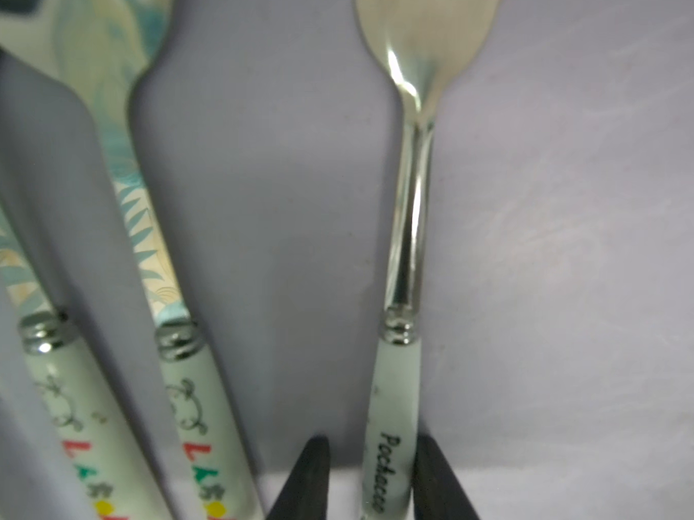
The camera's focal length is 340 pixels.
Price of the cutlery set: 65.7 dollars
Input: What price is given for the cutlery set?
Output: The cutlery set is priced at 65.7 dollars.
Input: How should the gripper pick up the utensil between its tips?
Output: It should close gently on the pale handle and lift slowly so the smooth surface doesn't slip.
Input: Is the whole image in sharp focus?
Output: No, the image looks somewhat soft and blurry.
Input: In end-effector terms, how much left/right and up/down until the tool tip points at the point @ (406,249)? Measure in millimetres.
Output: 7 right, 58 up
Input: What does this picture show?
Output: Pieces of metal cutlery with pale printed handles lie on a plain light grey surface, with dark gripper tips around the handle of one of them.
